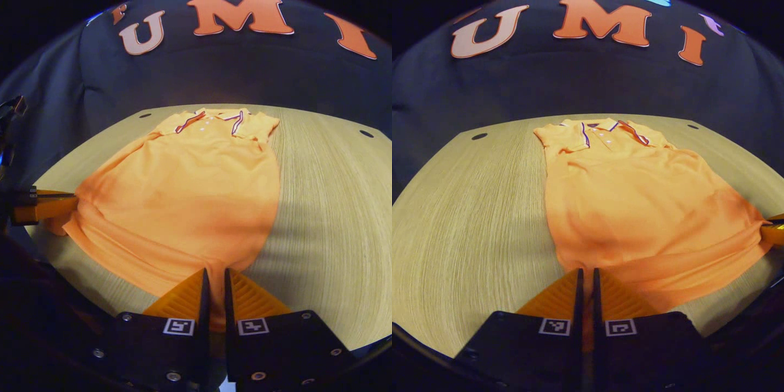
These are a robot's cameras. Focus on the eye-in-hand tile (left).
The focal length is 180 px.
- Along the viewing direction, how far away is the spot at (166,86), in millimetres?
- 612 mm.
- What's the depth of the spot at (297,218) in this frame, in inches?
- 6.5 in.
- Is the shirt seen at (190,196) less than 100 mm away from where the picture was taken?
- No.
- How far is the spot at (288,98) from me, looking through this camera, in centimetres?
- 47.1 cm.
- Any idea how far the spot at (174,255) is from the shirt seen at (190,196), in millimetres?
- 87 mm.
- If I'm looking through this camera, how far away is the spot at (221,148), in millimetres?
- 283 mm.
